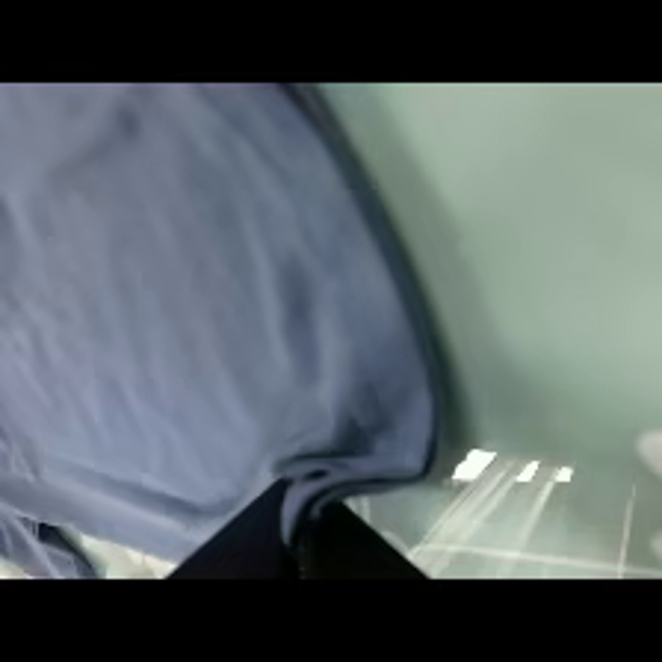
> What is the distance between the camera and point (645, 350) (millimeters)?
116
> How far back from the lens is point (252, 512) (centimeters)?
16.7
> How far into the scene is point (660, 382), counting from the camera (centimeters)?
11.9
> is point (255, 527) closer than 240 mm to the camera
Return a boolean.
True
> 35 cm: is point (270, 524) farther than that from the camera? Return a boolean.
False
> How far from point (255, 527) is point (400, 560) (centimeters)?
3.5
